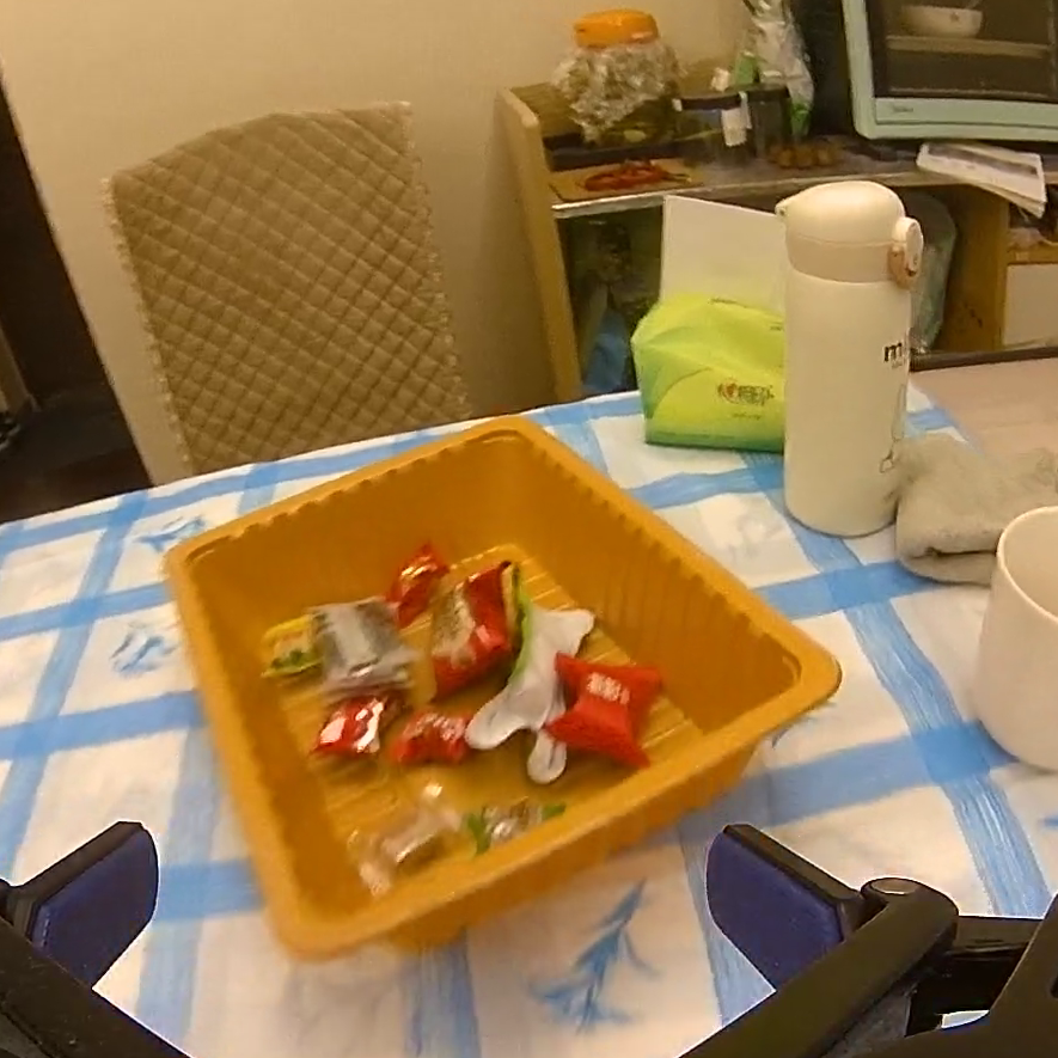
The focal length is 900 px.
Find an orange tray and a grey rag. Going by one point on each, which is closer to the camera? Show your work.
Orange tray: pixel (497, 490), depth ≈ 51.2 cm
Grey rag: pixel (962, 496), depth ≈ 42.5 cm
Compare the depths: 42.5 < 51.2
Answer: grey rag
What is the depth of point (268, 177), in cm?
109.2
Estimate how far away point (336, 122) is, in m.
1.06
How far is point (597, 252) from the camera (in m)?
1.29
